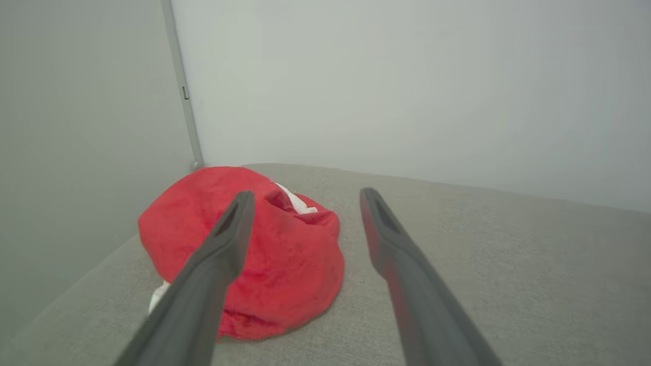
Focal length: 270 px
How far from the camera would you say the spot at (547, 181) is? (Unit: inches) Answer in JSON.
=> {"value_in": 23.4}
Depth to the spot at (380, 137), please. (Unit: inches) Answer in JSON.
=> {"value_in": 25.7}
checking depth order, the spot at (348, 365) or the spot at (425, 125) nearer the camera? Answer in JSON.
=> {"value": "spot at (348, 365)"}
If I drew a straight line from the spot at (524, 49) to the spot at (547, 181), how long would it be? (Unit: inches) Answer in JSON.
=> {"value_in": 11.7}
